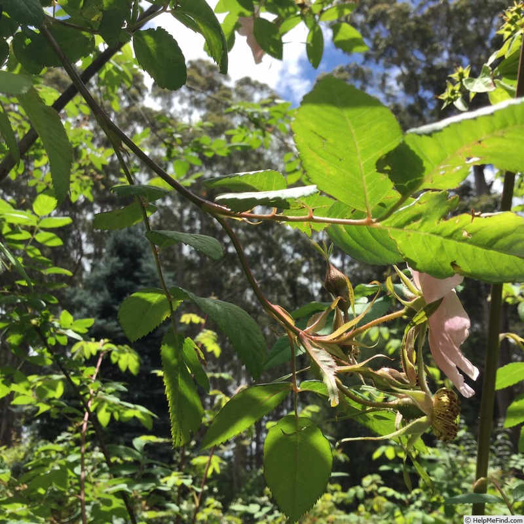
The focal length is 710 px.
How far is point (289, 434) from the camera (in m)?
0.26
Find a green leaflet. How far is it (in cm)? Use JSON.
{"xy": [345, 143], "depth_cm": 21.6}
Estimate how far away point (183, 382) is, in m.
0.29
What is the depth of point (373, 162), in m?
0.22
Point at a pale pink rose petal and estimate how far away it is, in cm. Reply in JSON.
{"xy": [448, 328], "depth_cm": 26.2}
